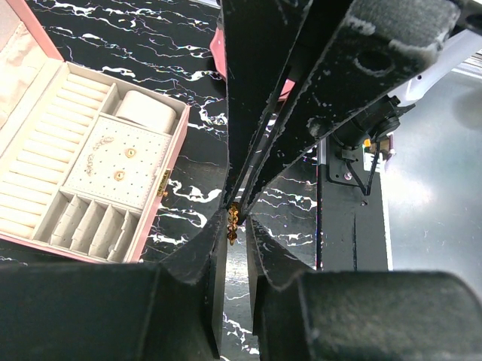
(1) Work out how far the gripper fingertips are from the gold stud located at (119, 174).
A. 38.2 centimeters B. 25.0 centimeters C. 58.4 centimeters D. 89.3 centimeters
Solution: B. 25.0 centimeters
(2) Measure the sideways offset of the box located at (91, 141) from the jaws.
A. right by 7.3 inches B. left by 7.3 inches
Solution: B. left by 7.3 inches
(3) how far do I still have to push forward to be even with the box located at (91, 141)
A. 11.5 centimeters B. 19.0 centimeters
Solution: B. 19.0 centimeters
